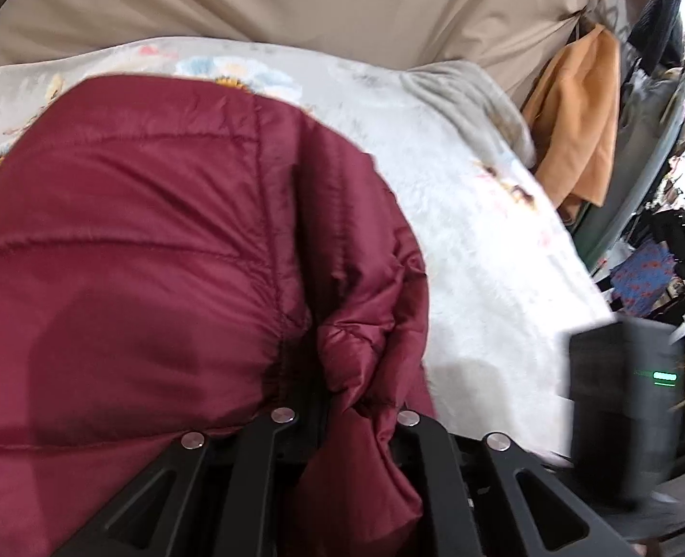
Prompt: What's the extra depth of point (385, 67) beyond point (493, 175)? (in centimeters)
Response: ~6.7 cm

Prompt: What is the depth value of point (432, 200)? (in centimeters)
Response: ~31.7 cm

Prompt: depth from camera for point (496, 90)
(in centimeters)
Response: ~44.3 cm

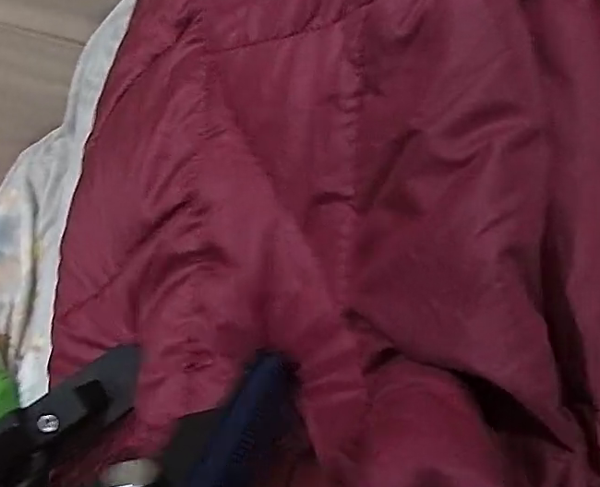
Prompt: What's the extra depth of point (62, 148) beyond point (129, 481)? (in centimeters)
Response: ~84.8 cm

Prompt: What is the depth value of point (468, 113)? (in centimeters)
Response: ~10.4 cm

Prompt: depth from camera for point (369, 342)
(in centimeters)
Response: ~11.4 cm

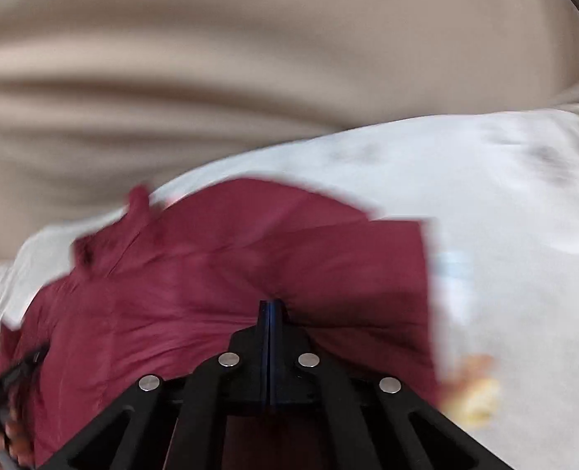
Prompt: What's the extra depth of point (408, 107) beyond point (129, 73)? (in centimeters)
Response: ~7.3 cm

Prompt: What is the depth value of point (116, 85)? (in centimeters)
Response: ~19.3 cm

Prompt: depth from camera for point (474, 185)
(in centimeters)
Response: ~17.0 cm

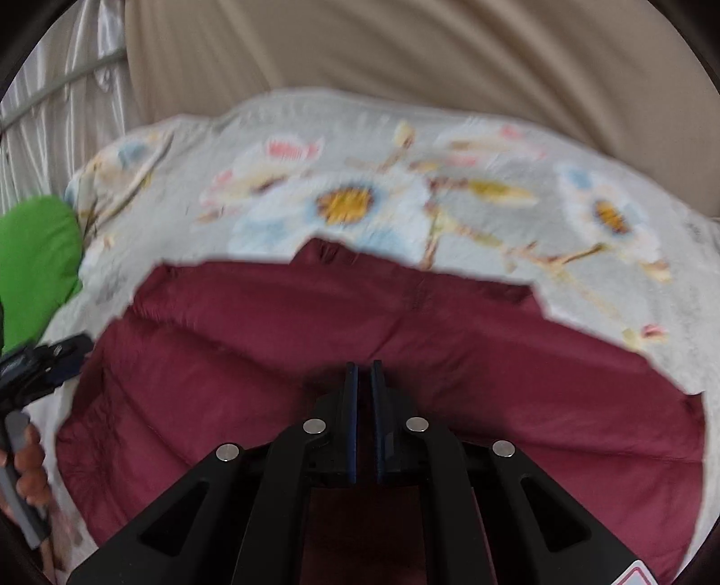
Prompt: What is the depth value of point (385, 359)? (in centimeters)
Response: ~12.4 cm

Prompt: depth from camera for point (171, 321)
(in centimeters)
Response: ~15.5 cm

